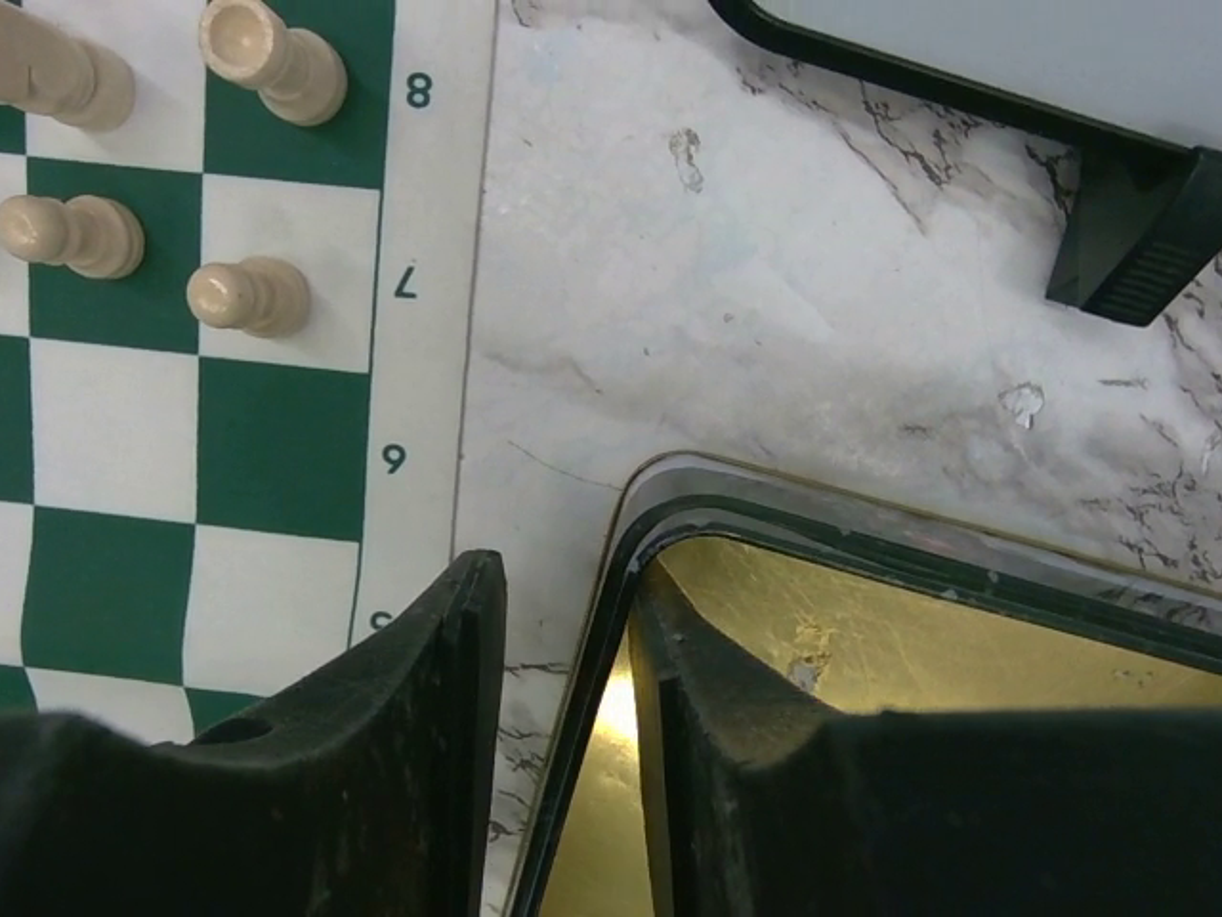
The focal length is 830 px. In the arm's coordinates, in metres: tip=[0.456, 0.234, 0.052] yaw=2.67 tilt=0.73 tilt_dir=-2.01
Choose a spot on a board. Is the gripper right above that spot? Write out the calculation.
Board: pixel (119, 497)
Where the gripper would land: (573, 531)
Gap right in the image ≈ -0.099 m
Gap up in the image ≈ 0.008 m
Image right, in the arm's axes = (cos(yaw), sin(yaw)) = (cos(2.67), sin(2.67)) = (-0.891, 0.454)
Image up, in the arm's axes = (-sin(yaw), cos(yaw)) = (-0.454, -0.891)
Move = gap right · image right + gap up · image up = -0.099 · (-0.891, 0.454) + 0.008 · (-0.454, -0.891) = (0.085, -0.052) m
Target = tip + move = (0.456, 0.234) + (0.085, -0.052) = (0.541, 0.182) m
Length of the move = √(0.085² + (-0.052)²) = 0.100 m
Lined up (within 0.02 m)? 0.100 ≥ 0.02, so no
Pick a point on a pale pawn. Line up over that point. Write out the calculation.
Pale pawn: pixel (79, 234)
Where the gripper would land: (573, 531)
Gap right in the image ≈ -0.089 m
Gap up in the image ≈ 0.061 m
Image right, in the arm's axes = (cos(yaw), sin(yaw)) = (cos(2.67), sin(2.67)) = (-0.891, 0.454)
Image up, in the arm's axes = (-sin(yaw), cos(yaw)) = (-0.454, -0.891)
Move = gap right · image right + gap up · image up = -0.089 · (-0.891, 0.454) + 0.061 · (-0.454, -0.891) = (0.052, -0.095) m
Target = tip + move = (0.456, 0.234) + (0.052, -0.095) = (0.508, 0.139) m
Length of the move = √(0.052² + (-0.095)²) = 0.108 m
Lined up before moving (within 0.02 m)? 0.108 ≥ 0.02, so no
